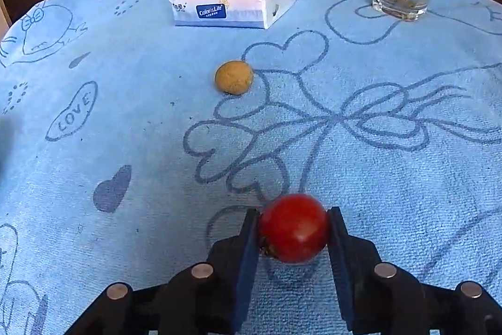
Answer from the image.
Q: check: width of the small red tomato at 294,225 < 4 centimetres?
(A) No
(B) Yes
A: (B)
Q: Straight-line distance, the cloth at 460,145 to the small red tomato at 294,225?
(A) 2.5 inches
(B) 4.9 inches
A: (B)
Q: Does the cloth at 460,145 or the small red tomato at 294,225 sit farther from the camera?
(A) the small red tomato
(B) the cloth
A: (B)
